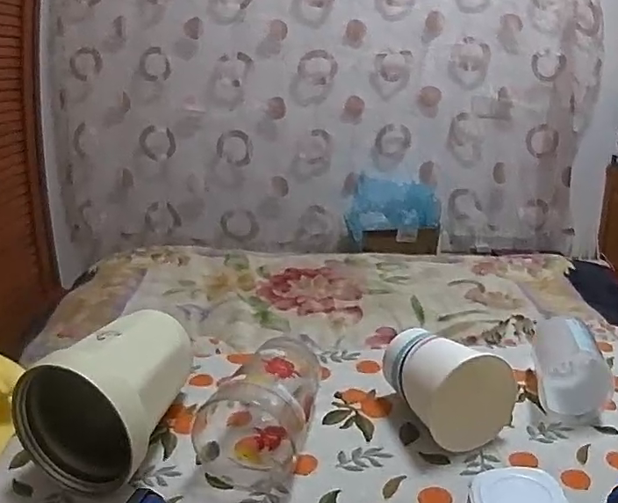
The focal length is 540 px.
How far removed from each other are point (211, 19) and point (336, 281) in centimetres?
130.4

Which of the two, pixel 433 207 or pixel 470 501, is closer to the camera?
pixel 470 501

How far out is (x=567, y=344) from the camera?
1.194ft

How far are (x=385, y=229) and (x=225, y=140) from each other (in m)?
0.754

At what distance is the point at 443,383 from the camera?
317 millimetres

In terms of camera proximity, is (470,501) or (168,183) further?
(168,183)

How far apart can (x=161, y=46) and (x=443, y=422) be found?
211.0cm

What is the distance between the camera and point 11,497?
11.51 inches

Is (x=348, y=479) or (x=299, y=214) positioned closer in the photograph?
(x=348, y=479)

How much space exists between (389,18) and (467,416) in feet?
6.655

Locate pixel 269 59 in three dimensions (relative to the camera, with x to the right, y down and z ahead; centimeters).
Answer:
(-17.8, -77.9, 209.7)

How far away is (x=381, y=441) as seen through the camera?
35.0 centimetres

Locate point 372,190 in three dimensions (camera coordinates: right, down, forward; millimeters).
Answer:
(257, -253, 2207)

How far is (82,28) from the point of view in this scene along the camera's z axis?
6.640 feet

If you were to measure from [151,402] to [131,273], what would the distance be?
109.9cm

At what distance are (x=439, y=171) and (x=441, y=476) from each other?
201.3 centimetres

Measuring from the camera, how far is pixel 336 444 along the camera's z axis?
34.9 centimetres

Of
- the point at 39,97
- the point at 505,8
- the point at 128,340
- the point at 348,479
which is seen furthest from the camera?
the point at 505,8

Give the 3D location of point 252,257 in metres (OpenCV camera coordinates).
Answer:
(-0.162, 0.014, 1.543)

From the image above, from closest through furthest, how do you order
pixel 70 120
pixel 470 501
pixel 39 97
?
pixel 470 501 < pixel 39 97 < pixel 70 120

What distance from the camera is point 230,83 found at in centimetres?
212.1

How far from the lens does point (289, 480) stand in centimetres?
31.5

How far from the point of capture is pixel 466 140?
2.167m
